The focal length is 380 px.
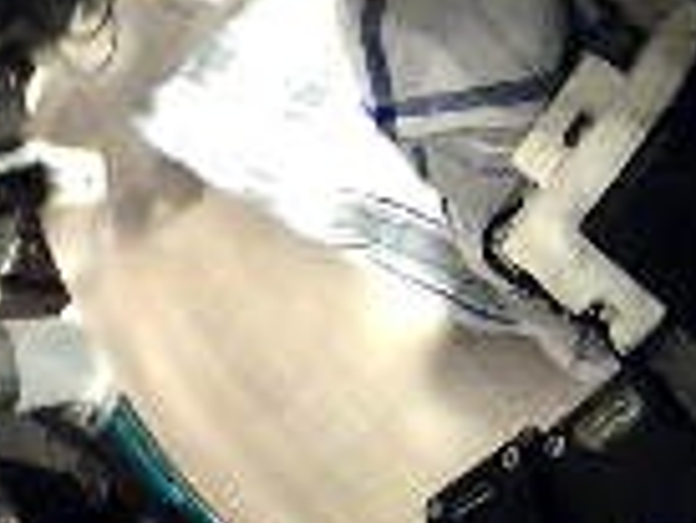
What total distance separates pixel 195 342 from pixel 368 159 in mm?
174

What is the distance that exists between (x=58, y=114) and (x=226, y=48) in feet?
0.846

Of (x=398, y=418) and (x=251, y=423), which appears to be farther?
(x=251, y=423)

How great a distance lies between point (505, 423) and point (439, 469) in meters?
0.046

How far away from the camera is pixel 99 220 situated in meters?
0.302

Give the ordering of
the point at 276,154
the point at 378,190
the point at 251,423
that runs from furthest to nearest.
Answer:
the point at 251,423 → the point at 276,154 → the point at 378,190

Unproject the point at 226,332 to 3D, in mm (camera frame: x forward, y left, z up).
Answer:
(249, 80, -47)

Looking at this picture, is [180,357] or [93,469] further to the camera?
[93,469]

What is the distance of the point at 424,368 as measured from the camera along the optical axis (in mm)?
202

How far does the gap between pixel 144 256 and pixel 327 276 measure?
15.5 centimetres

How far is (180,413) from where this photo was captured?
0.267m

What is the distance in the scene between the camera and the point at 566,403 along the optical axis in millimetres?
174

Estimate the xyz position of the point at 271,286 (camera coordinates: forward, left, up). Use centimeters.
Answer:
(23.6, 4.7, -1.6)

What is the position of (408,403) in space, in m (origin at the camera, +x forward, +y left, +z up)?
(0.205, -0.032, -0.079)

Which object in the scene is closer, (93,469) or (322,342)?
(322,342)

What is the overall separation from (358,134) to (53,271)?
6.505 ft

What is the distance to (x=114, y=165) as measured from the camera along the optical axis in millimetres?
295

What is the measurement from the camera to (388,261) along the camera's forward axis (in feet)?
0.608

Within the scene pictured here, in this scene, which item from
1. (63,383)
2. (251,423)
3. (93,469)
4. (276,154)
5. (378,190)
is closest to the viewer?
(378,190)

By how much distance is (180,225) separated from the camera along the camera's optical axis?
10.41 inches

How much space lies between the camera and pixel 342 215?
0.193 m

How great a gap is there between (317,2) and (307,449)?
273 mm

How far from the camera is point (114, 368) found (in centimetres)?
29.5
